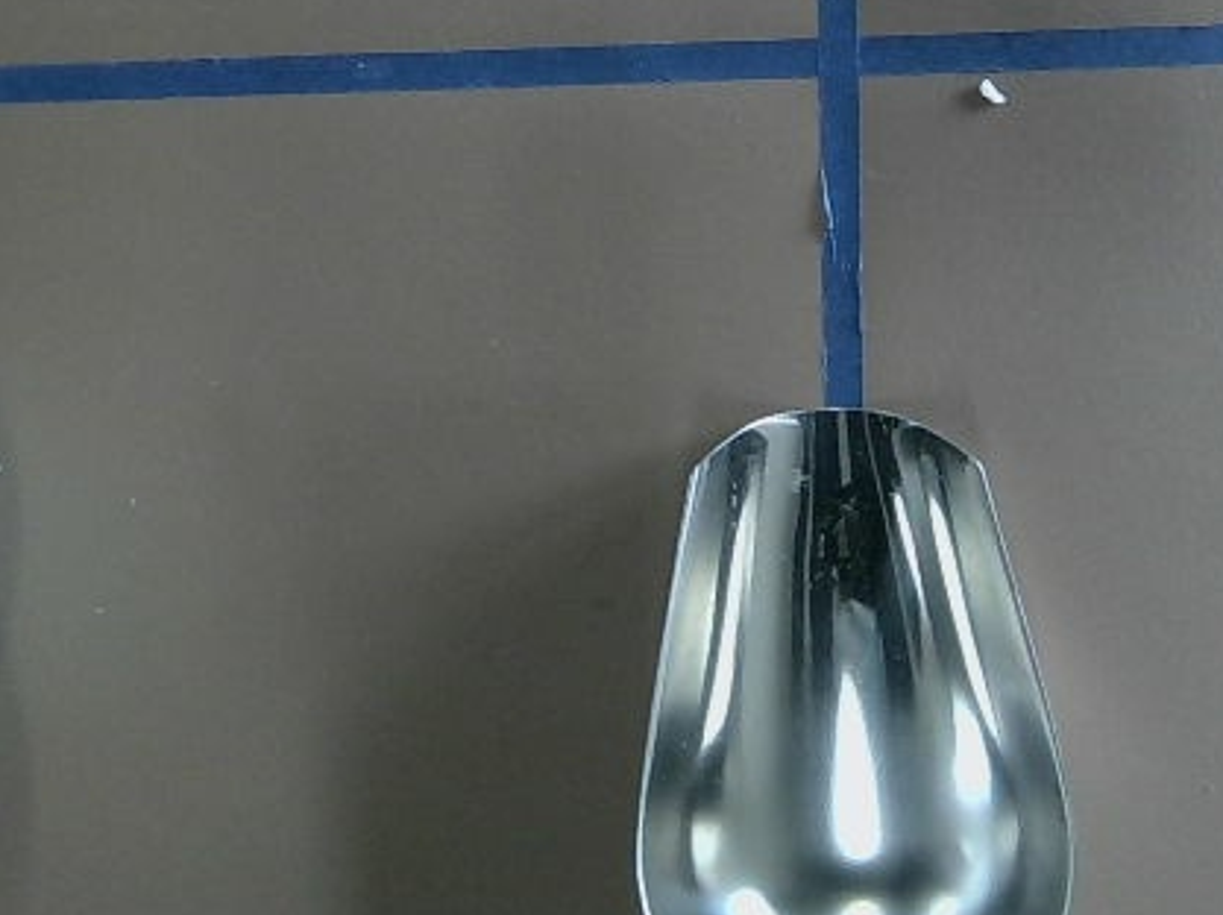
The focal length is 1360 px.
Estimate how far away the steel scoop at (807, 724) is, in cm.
31.7
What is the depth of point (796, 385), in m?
0.344
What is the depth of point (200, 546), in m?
0.352
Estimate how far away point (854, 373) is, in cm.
34.3
